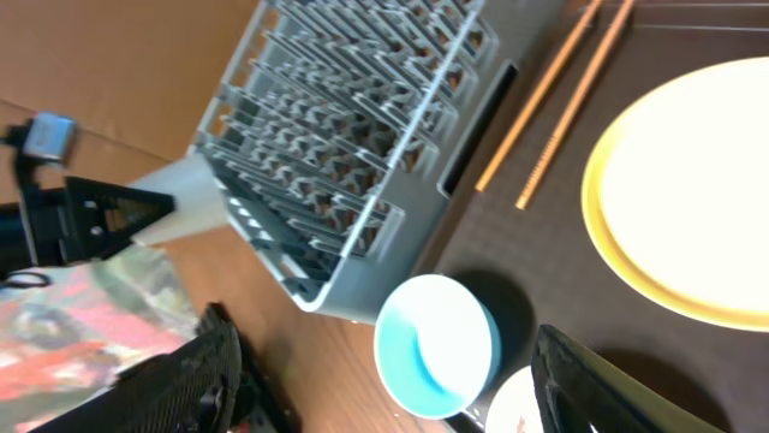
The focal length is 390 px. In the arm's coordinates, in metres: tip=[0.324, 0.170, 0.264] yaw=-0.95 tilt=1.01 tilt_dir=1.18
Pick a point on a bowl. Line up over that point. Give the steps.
Bowl: at (436, 334)
Where the gripper would land: (617, 364)
Gap right in the picture ≈ -0.152 m
Gap up in the picture ≈ 0.029 m
Picture right, in the arm's axes = (cos(yaw), sin(yaw)) = (cos(-0.95), sin(-0.95)) = (0.582, -0.813)
Picture up, in the arm's axes = (-sin(yaw), cos(yaw)) = (0.813, 0.582)
Move = gap right × picture right + gap up × picture up = -0.152 × (0.582, -0.813) + 0.029 × (0.813, 0.582) = (-0.065, 0.140) m
Target = tip + move = (0.324, 0.170) + (-0.065, 0.140) = (0.259, 0.310) m
Distance to move = √((-0.065)² + 0.140²) = 0.154 m
Already lined up (within 0.02 m)? 0.154 ≥ 0.02, so no
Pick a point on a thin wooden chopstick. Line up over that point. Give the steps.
Thin wooden chopstick: at (609, 37)
Where the gripper would land: (617, 364)
Gap right in the picture ≈ 0.048 m (measured parallel to the ground, though from here the point appears left of the landing spot)
Gap up in the picture ≈ 0.274 m
Picture right, in the arm's axes = (cos(yaw), sin(yaw)) = (cos(-0.95), sin(-0.95)) = (0.582, -0.813)
Picture up, in the arm's axes = (-sin(yaw), cos(yaw)) = (0.813, 0.582)
Move = gap right × picture right + gap up × picture up = 0.048 × (0.582, -0.813) + 0.274 × (0.813, 0.582) = (0.251, 0.120) m
Target = tip + move = (0.324, 0.170) + (0.251, 0.120) = (0.575, 0.290) m
Distance to move = √(0.251² + 0.120²) = 0.278 m
Already lined up (within 0.02 m)? 0.278 ≥ 0.02, so no
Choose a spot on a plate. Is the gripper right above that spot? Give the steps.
Plate: at (677, 179)
Where the gripper would land: (617, 364)
Gap right in the picture ≈ 0.065 m
Gap up in the picture ≈ 0.131 m
Picture right, in the arm's axes = (cos(yaw), sin(yaw)) = (cos(-0.95), sin(-0.95)) = (0.582, -0.813)
Picture up, in the arm's axes = (-sin(yaw), cos(yaw)) = (0.813, 0.582)
Move = gap right × picture right + gap up × picture up = 0.065 × (0.582, -0.813) + 0.131 × (0.813, 0.582) = (0.144, 0.023) m
Target = tip + move = (0.324, 0.170) + (0.144, 0.023) = (0.468, 0.193) m
Distance to move = √(0.144² + 0.023²) = 0.146 m
Lined up (within 0.02 m)? 0.146 ≥ 0.02, so no
